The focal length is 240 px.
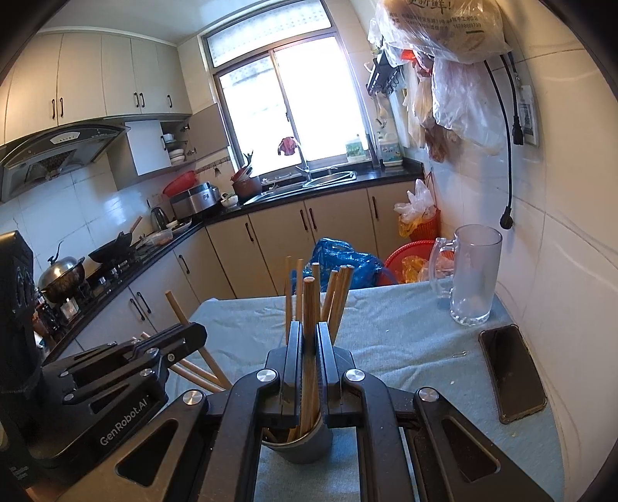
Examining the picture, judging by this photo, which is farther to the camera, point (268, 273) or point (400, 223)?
point (268, 273)

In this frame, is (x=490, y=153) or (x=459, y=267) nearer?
(x=459, y=267)

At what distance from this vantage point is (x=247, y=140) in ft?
5.90

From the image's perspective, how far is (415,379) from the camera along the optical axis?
0.902 feet

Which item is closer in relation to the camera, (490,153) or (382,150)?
(490,153)

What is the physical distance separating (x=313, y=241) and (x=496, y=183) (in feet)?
3.61

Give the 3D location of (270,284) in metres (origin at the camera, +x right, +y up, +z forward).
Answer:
(-0.243, -0.130, 1.670)

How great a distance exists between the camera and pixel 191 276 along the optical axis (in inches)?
52.99

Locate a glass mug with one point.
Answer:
(473, 278)

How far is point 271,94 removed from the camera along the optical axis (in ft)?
5.16

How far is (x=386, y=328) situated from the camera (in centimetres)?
38.0

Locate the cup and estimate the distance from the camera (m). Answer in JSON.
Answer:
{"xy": [299, 443], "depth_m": 0.165}

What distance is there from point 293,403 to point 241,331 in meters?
0.43

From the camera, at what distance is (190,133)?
1.69 meters

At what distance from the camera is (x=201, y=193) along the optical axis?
1.48m

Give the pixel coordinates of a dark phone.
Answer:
(511, 370)

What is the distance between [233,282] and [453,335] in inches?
63.69

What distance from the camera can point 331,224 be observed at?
53.75 inches

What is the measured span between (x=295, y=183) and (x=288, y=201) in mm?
418

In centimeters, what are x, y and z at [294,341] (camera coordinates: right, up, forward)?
(-0.4, -3.3, 10.1)
